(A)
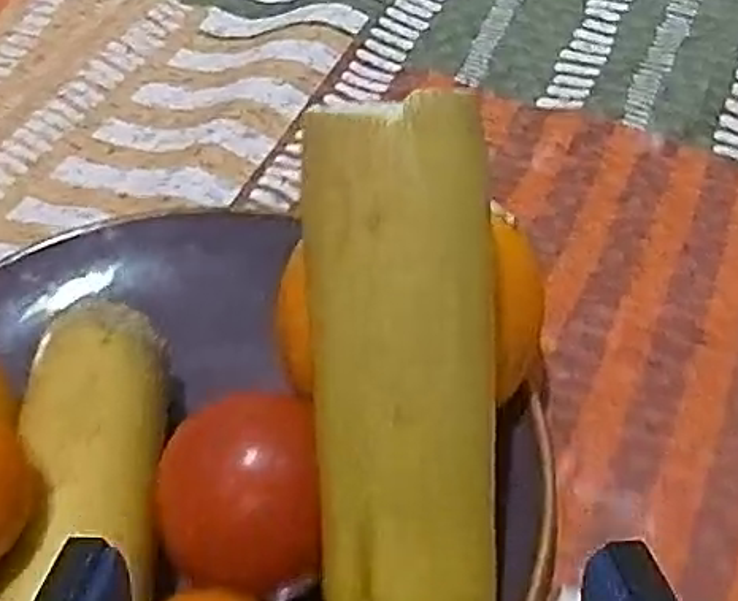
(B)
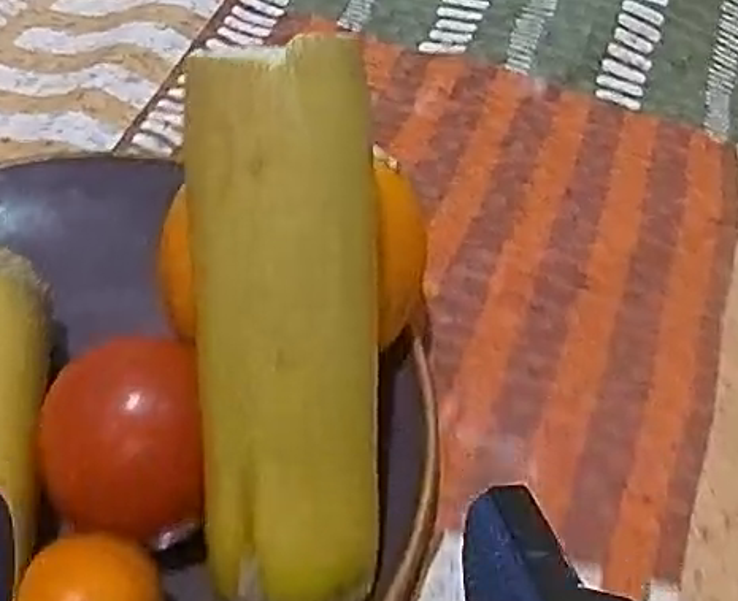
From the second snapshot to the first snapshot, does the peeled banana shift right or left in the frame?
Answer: right
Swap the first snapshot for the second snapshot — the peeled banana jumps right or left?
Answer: left
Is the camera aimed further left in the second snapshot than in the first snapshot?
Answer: no
